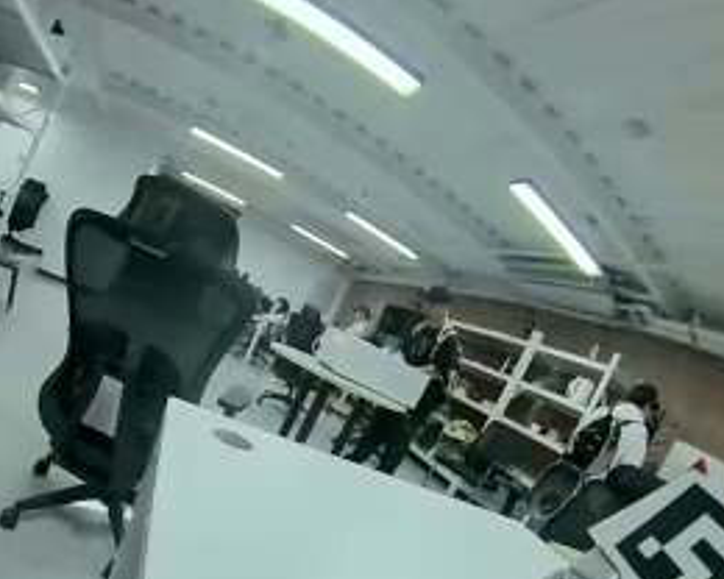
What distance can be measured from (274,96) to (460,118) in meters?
1.706

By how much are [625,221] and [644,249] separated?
14.61 inches

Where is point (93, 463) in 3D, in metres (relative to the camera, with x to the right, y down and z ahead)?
(-0.736, 0.432, 0.938)

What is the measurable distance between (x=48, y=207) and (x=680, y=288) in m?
7.192

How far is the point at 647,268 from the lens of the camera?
3.401 m

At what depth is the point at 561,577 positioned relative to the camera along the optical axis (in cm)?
17.0

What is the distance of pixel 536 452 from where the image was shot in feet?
11.698

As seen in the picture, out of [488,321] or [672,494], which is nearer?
[672,494]

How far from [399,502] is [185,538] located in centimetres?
40.7

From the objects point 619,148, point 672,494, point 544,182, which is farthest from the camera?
point 544,182

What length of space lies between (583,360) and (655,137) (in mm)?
2122

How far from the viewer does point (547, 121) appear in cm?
280.7

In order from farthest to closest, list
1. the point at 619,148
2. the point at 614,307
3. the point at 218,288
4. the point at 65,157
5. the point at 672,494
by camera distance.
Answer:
the point at 65,157, the point at 614,307, the point at 619,148, the point at 218,288, the point at 672,494

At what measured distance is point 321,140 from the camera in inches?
187.55

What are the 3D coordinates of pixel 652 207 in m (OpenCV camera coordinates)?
(2.133, -0.725, 2.992)

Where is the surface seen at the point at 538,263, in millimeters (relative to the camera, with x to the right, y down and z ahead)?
(1940, -355, 4711)

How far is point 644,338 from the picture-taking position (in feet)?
13.107

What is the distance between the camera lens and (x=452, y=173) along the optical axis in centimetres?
432.5

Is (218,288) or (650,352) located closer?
(218,288)

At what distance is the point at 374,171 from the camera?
491.3 centimetres

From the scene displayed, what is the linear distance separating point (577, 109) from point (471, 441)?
301.5cm

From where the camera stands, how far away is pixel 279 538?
12.52 inches
